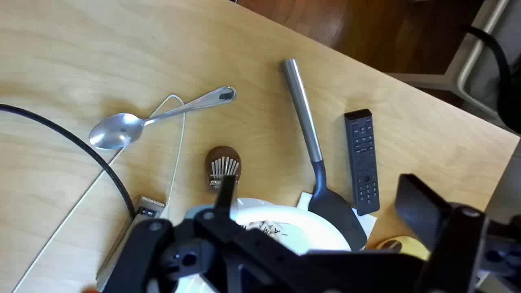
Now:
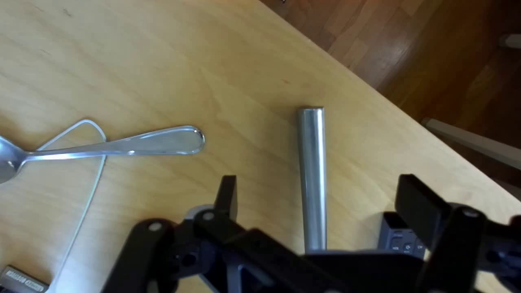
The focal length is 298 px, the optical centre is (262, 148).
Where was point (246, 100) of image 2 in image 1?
[253, 64]
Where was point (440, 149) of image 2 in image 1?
[365, 68]
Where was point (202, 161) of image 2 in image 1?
[236, 106]
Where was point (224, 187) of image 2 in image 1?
on the gripper
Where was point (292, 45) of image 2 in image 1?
[270, 28]
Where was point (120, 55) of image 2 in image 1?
[183, 54]
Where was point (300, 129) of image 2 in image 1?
[286, 72]
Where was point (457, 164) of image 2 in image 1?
[377, 75]
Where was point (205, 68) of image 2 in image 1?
[227, 51]
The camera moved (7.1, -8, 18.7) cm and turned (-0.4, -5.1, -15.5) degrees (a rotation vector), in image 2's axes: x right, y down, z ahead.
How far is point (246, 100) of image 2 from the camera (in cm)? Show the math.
Match in image 1: (253, 64)
Lens distortion: small
Without the rotation = (253, 64) rotated by (0.4, 5.1, 15.5) degrees = (302, 66)
Shift in x = 302 − 246 = 56 px
Pixels from centre = 302 − 262 = 40 px
Depth = (focal length × move right − pixels from centre × move ahead) ÷ shift = (298 × 7.1 − 40 × 18.7) ÷ 56 = (2115.8 − 748) ÷ 56 = 1367.8 ÷ 56 = 24.4 cm
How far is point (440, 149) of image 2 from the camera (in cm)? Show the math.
Match in image 1: (365, 68)
Lens distortion: small
Without the rotation = (365, 68) rotated by (0.4, 5.1, 15.5) degrees = (415, 98)
Shift in y = 98 − 149 = -51 px
Pixels from centre = 98 − 148 = -50 px
Depth = (focal length × move down − pixels from centre × move ahead) ÷ shift = (298 × (-8) − (-50) × 18.7) ÷ (-51) = (-2384 − (-935)) ÷ (-51) = -1449 ÷ (-51) = 28.4 cm
